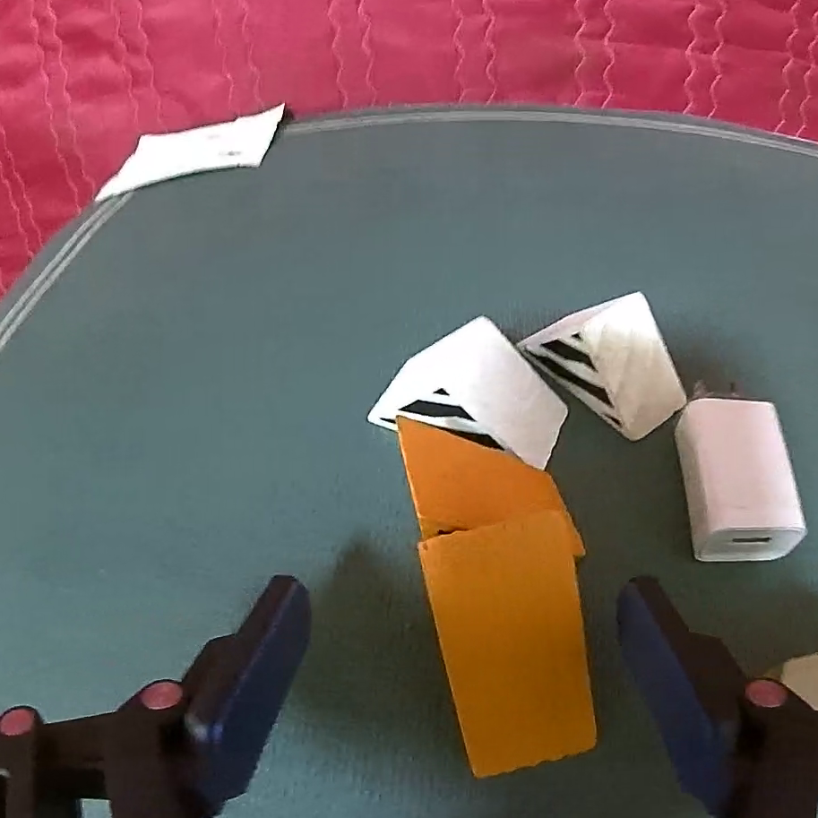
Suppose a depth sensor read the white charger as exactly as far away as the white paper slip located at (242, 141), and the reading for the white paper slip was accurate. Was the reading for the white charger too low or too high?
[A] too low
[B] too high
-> [B]
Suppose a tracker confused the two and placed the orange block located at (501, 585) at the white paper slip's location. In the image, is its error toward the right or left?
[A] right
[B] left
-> [B]
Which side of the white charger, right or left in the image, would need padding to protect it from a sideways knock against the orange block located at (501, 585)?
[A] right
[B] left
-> [B]
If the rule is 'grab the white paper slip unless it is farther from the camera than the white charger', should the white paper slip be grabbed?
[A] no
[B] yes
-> [A]
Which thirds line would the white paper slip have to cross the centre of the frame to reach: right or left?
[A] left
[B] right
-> [B]
